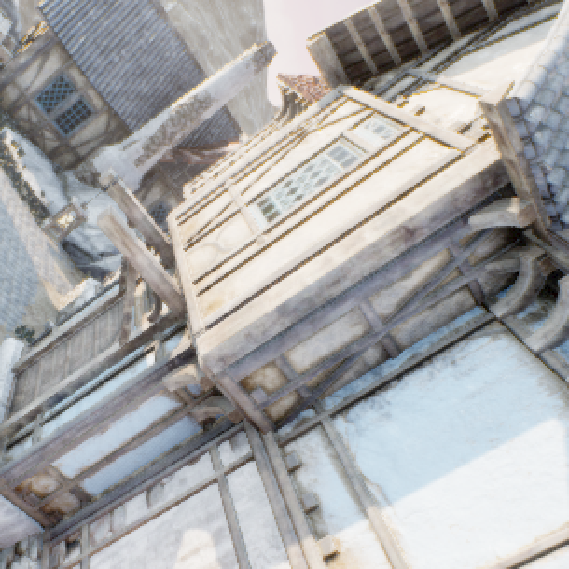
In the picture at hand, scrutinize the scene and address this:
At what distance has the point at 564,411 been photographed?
15.7 ft

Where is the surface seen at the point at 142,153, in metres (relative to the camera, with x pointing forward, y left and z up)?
(19.45, 4.70, 4.17)

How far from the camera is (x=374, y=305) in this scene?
564 centimetres

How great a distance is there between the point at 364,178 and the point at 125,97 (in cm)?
1546

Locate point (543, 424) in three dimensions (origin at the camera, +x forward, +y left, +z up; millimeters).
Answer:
(4781, -1885, -1078)

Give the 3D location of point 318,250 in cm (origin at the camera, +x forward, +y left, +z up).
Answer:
(571, -26, 28)

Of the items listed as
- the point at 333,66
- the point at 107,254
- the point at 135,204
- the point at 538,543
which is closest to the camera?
the point at 538,543

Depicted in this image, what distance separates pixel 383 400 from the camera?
18.5ft

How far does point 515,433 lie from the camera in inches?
190

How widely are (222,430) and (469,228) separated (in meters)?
3.07

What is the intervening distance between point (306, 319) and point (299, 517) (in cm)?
174

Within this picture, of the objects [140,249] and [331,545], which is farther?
[140,249]

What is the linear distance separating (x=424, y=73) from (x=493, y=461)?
5.05 metres

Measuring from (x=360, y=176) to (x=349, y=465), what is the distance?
113 inches

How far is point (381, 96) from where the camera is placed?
27.4 feet

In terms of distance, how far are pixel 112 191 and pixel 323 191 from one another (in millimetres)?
2607

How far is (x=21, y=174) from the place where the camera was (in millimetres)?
16240

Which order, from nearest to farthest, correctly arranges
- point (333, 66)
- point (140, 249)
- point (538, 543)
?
point (538, 543) → point (140, 249) → point (333, 66)

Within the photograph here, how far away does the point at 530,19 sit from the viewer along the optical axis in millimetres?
7574

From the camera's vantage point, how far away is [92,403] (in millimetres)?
6314

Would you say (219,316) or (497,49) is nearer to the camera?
(219,316)

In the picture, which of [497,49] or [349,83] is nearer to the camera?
[497,49]

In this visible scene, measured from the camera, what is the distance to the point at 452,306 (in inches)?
231
